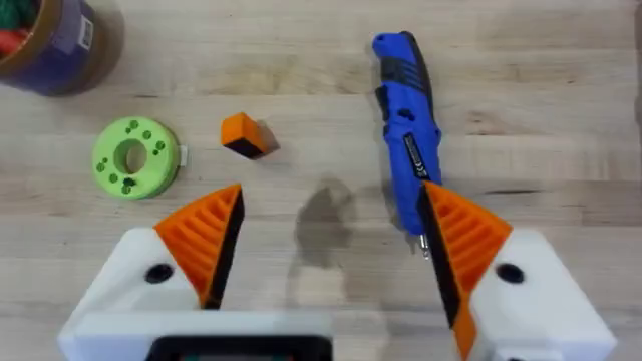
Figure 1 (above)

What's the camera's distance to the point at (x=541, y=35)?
393 mm
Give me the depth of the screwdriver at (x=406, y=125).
351 mm
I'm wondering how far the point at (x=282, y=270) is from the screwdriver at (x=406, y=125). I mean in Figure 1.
194 mm
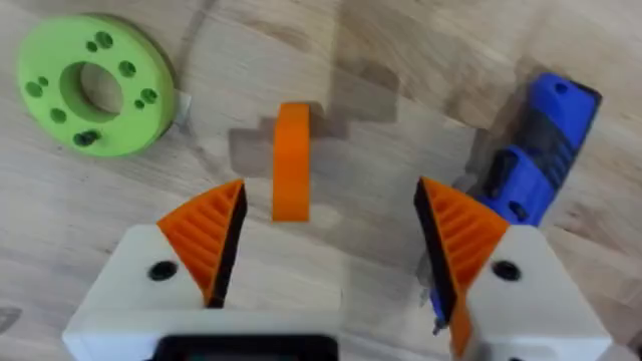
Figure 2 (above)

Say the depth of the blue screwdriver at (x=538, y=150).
241 mm
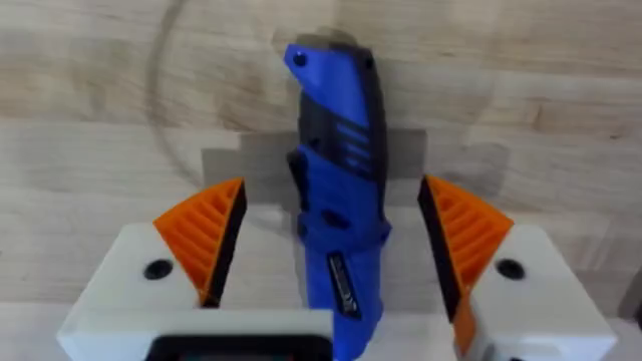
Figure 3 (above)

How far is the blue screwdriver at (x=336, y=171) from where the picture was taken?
192 mm
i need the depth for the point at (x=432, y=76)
214 mm
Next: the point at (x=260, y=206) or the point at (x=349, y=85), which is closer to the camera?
the point at (x=349, y=85)
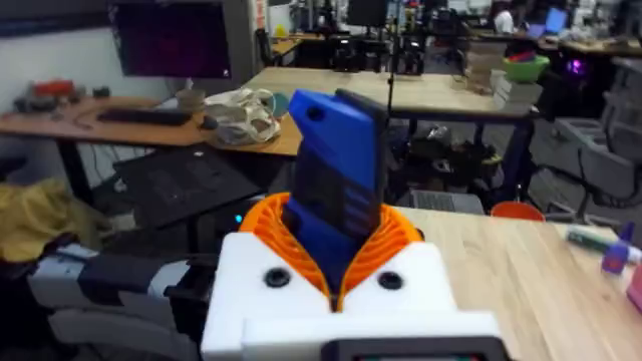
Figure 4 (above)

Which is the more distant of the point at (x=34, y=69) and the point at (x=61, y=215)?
the point at (x=34, y=69)
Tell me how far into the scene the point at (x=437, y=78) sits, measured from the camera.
2592 mm
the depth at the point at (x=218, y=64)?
1686 mm
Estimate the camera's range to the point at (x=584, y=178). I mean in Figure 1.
374 mm
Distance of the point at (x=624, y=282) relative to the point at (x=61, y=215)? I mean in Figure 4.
1721 mm
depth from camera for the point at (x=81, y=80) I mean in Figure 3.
204 mm
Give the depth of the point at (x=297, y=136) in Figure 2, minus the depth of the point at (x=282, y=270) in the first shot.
-177 mm
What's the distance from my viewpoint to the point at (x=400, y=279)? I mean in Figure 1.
375 mm
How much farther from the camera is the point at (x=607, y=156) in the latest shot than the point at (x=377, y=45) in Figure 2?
1403 mm
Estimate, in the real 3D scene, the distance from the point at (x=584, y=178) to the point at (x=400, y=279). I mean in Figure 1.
214 mm
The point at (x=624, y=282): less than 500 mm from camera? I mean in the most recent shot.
no
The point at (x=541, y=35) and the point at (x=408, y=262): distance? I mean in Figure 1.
281 mm
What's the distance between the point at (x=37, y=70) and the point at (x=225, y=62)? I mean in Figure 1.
178 mm
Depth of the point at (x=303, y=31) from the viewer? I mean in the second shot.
235 mm
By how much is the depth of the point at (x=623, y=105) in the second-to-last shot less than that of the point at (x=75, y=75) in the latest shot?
1820 mm
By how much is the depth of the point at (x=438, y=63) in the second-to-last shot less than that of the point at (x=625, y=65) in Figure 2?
43 mm
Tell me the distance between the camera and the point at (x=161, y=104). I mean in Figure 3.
211 mm
